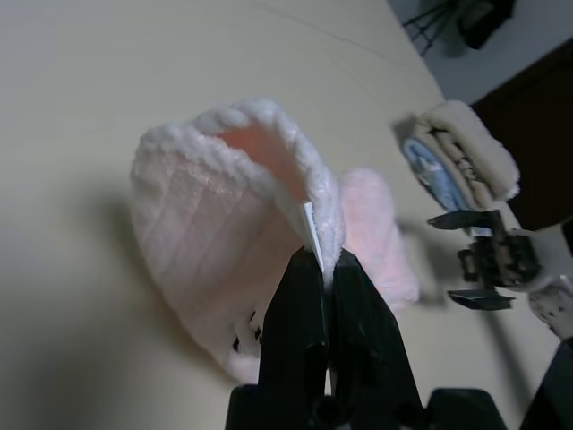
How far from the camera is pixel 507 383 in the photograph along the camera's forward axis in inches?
16.85

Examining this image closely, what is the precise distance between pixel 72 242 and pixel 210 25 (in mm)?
278

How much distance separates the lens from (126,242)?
0.723ft

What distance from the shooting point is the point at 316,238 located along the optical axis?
97 millimetres

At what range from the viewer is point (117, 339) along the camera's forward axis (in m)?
0.195

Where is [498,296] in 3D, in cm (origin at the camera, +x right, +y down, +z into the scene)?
(21.8, 8.0, 36.0)

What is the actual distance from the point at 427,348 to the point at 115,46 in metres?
0.400

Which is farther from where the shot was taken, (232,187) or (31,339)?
(31,339)

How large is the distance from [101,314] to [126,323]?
0.047 ft

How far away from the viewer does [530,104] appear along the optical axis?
6.397ft

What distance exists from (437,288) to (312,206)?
37.9 cm

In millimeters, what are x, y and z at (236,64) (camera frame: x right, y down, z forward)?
(-51, -160, 368)

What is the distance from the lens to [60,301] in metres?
0.186

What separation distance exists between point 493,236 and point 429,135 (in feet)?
0.606

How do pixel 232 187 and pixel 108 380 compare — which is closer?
pixel 232 187

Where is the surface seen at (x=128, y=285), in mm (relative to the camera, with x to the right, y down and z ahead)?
(-94, 40, 210)

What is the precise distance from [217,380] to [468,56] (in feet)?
8.093

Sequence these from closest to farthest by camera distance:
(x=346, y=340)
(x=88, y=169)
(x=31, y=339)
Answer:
(x=346, y=340) → (x=31, y=339) → (x=88, y=169)

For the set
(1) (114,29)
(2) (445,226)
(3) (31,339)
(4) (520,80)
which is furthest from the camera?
(4) (520,80)

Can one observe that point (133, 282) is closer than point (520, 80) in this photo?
Yes

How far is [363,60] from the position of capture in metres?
0.592

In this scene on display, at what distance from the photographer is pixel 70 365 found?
0.177m

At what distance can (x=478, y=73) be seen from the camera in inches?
82.97
